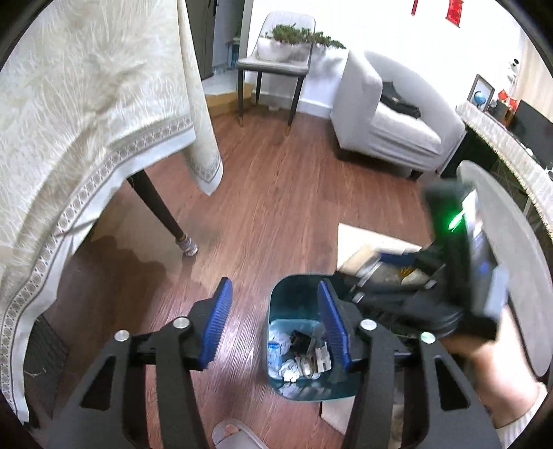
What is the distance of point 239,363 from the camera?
1.594 feet

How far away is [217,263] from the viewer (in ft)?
2.170

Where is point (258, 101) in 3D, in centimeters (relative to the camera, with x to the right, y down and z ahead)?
(-13.5, -101.0, 146.2)

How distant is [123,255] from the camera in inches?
24.27

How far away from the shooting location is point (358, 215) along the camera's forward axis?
2.868 ft

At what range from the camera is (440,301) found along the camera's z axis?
0.100 meters

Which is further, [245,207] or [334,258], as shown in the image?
[245,207]

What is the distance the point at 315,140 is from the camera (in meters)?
1.223

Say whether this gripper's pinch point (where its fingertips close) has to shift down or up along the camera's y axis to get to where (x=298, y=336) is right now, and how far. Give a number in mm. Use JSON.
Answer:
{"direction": "down", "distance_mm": 252}

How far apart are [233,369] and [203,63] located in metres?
2.757

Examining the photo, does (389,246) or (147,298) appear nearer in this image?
(147,298)

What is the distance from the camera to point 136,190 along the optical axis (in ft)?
1.260

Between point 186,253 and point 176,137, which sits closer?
point 176,137

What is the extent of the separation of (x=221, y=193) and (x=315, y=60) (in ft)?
3.974

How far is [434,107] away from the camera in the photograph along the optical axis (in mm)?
852

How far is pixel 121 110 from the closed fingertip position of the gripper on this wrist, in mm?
261

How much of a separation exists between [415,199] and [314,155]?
25.63 inches

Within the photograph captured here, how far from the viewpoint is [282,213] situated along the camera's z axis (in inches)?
32.34

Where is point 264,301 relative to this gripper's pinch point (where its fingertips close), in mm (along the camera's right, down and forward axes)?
(-34, 182, 477)

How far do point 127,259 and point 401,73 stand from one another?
71.98 inches

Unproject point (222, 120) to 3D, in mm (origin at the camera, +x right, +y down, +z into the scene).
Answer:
(-354, -724, 1259)

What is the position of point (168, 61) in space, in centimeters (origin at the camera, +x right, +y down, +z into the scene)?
(-14.2, -22.0, 18.6)

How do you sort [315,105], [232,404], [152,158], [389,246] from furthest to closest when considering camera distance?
[315,105], [389,246], [232,404], [152,158]

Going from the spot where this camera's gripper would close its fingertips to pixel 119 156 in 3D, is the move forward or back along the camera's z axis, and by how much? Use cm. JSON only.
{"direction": "forward", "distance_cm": 8.0}

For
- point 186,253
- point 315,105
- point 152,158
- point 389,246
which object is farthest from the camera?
point 315,105

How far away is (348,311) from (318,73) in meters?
1.651

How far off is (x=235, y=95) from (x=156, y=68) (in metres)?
1.389
